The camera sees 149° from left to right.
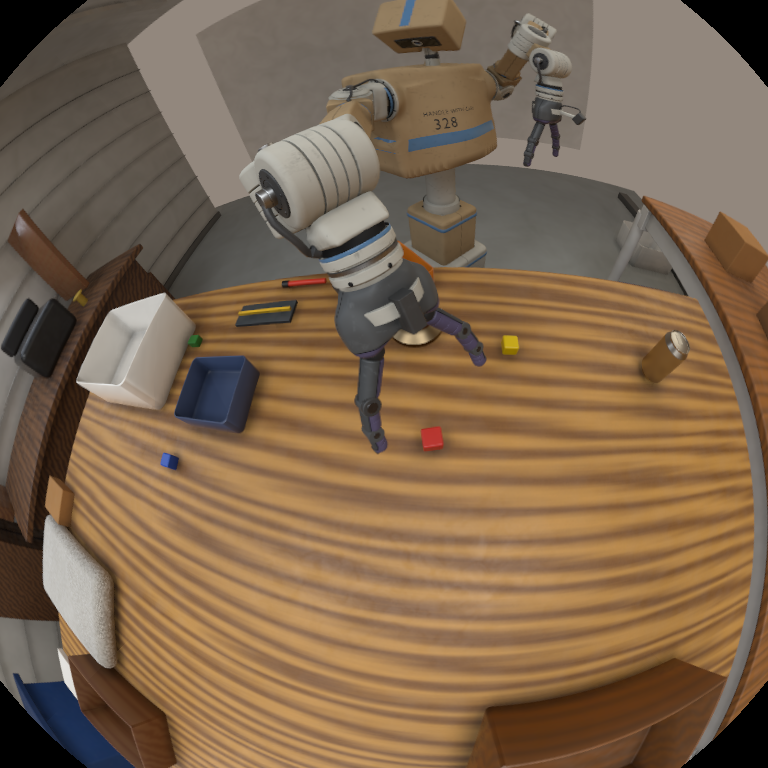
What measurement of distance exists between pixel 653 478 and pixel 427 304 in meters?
0.588

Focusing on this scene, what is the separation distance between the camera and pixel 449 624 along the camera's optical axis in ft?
1.186

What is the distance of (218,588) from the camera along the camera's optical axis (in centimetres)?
43.2

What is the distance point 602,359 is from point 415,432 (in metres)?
0.448

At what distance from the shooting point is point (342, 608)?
1.310 feet

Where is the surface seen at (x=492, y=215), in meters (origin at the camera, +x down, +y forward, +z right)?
(-1.457, 2.119, 0.938)

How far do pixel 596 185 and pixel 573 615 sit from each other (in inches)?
161.74

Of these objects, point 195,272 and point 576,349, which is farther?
point 195,272

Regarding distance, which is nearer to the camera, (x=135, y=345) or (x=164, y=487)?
(x=164, y=487)

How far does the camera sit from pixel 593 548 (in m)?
0.367

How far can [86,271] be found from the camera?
58.04 inches

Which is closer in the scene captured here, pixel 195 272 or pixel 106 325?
pixel 106 325

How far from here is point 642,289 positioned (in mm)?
580

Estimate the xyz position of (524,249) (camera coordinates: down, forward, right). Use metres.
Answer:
(-1.019, 1.878, 1.064)

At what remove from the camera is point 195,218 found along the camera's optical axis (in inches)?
106.96

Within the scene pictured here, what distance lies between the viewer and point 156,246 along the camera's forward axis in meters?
2.245

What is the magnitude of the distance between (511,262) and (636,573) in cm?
199.6

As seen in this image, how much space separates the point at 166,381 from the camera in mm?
663

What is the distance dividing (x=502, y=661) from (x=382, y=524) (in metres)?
0.346

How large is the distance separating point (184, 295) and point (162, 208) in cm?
117.8

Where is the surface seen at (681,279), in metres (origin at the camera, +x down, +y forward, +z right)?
(-0.420, 0.680, 1.197)

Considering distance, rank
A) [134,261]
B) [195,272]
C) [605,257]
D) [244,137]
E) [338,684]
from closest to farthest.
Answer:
1. [338,684]
2. [134,261]
3. [605,257]
4. [195,272]
5. [244,137]

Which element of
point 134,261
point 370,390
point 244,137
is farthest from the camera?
point 244,137
